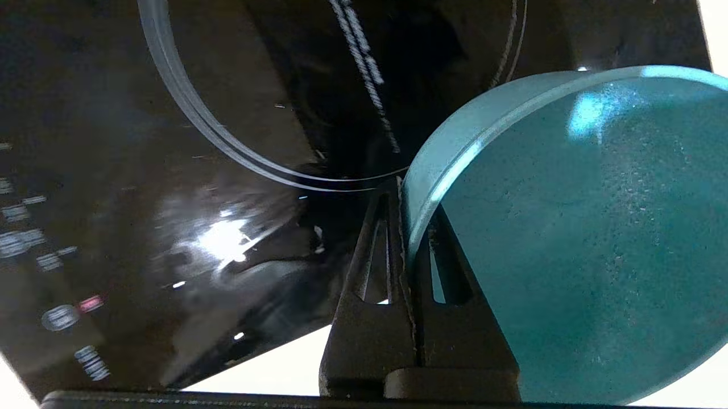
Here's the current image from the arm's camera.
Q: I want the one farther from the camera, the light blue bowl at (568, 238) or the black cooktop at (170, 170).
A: the black cooktop
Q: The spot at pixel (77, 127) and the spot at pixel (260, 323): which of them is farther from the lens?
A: the spot at pixel (260, 323)
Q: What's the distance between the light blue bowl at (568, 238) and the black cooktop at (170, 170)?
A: 21.3cm
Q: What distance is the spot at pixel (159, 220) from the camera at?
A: 21.4cm
